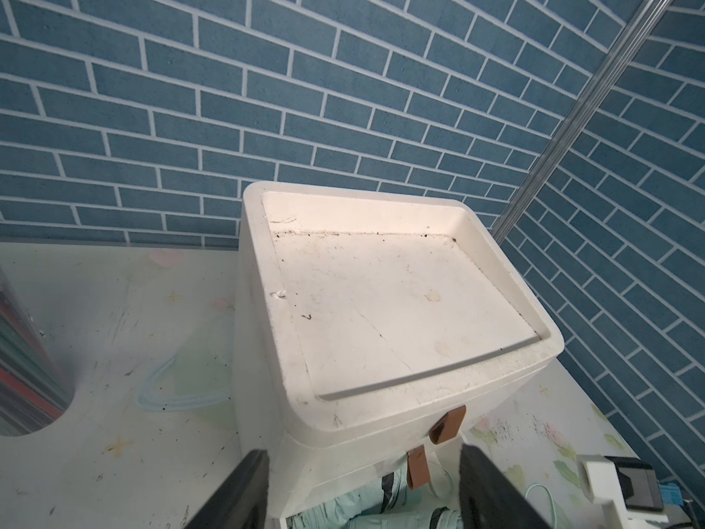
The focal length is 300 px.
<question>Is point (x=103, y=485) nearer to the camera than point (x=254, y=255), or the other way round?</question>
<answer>Point (x=254, y=255).</answer>
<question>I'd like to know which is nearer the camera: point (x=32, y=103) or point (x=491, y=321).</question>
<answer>Point (x=491, y=321).</answer>
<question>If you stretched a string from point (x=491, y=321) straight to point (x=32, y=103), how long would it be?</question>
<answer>60.7 centimetres.</answer>
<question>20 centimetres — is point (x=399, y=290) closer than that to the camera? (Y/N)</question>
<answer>N.</answer>
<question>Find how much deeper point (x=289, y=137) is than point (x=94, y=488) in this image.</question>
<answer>23.4 centimetres.</answer>
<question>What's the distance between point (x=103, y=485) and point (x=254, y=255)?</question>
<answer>29.6 centimetres.</answer>
